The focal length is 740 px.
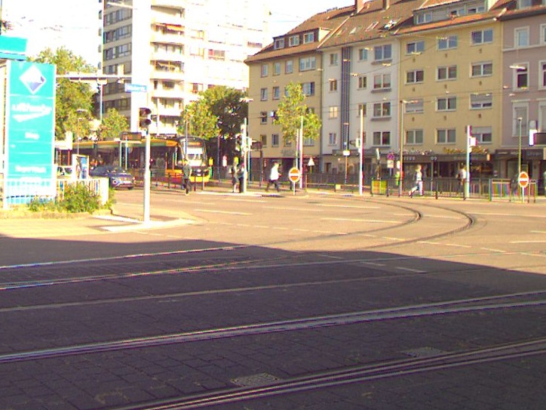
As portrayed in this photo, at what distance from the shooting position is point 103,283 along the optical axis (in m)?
7.99

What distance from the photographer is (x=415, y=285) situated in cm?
886

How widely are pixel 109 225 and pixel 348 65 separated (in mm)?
66134

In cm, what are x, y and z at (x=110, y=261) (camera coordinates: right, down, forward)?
(-217, 74, 975)

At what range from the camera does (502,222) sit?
753 inches

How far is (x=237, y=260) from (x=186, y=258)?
2.36 feet

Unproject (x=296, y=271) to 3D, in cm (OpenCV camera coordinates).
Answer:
(25, 79, 954)

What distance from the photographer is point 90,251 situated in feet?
35.4

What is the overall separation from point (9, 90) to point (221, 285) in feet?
41.4

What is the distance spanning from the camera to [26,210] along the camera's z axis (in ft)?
58.8

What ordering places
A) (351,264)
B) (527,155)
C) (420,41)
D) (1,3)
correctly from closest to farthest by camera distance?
(351,264) < (1,3) < (527,155) < (420,41)

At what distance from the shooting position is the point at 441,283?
29.7 feet

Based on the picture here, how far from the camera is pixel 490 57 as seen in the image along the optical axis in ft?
224

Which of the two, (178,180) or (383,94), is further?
(383,94)

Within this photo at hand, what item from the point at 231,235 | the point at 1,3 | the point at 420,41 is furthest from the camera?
the point at 420,41

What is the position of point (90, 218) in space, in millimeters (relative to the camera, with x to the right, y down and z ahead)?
(-4428, 340, 17622)

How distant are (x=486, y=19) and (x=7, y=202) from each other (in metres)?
58.5

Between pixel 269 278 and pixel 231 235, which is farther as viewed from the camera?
pixel 231 235

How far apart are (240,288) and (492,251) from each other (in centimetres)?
587

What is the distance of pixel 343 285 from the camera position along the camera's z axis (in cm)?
852

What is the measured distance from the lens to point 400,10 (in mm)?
77595

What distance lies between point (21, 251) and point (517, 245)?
28.1 feet

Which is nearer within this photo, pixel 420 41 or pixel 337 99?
pixel 420 41
